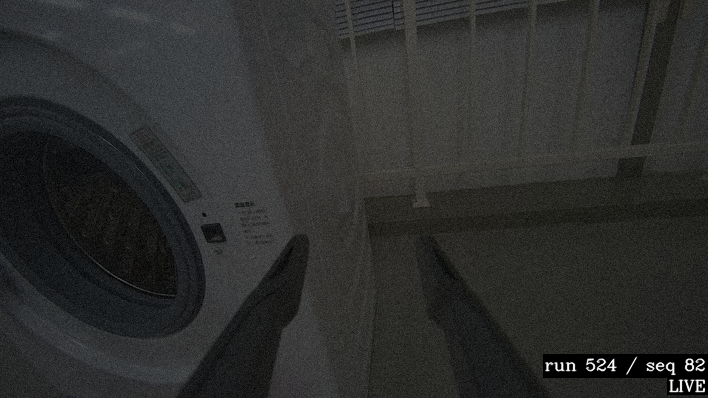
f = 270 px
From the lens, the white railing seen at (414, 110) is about 1039 mm away.
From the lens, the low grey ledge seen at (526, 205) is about 1082 mm away.
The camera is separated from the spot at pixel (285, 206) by 256 mm.
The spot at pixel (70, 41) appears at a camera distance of 212 mm.
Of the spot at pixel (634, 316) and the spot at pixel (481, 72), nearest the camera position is the spot at pixel (634, 316).
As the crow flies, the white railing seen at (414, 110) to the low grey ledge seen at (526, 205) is 587 mm.
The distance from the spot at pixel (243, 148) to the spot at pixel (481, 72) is 1149 mm.
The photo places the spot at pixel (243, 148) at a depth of 232 mm.
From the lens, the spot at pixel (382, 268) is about 988 mm away.
